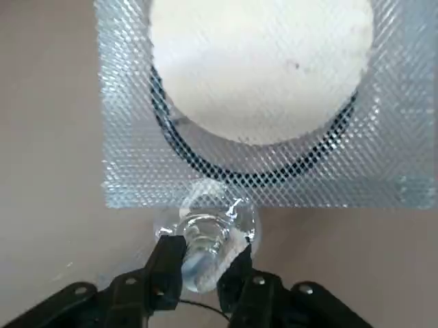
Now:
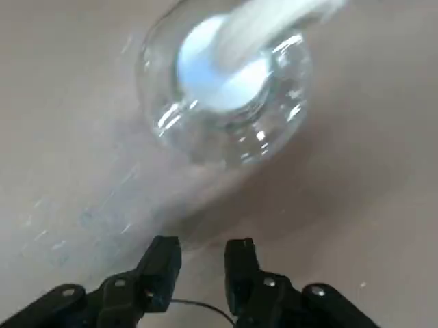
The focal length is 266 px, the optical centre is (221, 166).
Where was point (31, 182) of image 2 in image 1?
[65, 251]
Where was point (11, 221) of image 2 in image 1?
[47, 275]
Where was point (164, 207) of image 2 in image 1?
hidden
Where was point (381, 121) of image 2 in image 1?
[310, 243]
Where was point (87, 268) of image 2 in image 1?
hidden
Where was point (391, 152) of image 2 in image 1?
[315, 264]
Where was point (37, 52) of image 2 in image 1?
[85, 170]
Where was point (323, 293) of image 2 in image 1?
on the gripper
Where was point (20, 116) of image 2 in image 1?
[67, 208]
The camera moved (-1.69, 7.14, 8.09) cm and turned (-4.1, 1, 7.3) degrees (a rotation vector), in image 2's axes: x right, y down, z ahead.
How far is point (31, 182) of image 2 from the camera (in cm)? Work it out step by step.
Match in image 1: (65, 251)
Lens distortion: small
Corrected for the turn = (65, 251) rotated by (4.1, -1, -7.3) degrees = (73, 250)
Disparity in y = 250 − 182 = 68 px
Pixels from centre = 250 − 166 = 84 px
Depth = (focal length × move down − pixels from centre × move ahead) ÷ disparity = (266 × 7.14 − 84 × 8.09) ÷ 68 = (1899.24 − 679.56) ÷ 68 = 1219.68 ÷ 68 = 17.9 cm
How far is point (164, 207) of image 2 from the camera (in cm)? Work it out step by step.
Match in image 1: hidden, so can't triangulate
Estimated depth ≈ 17.7 cm
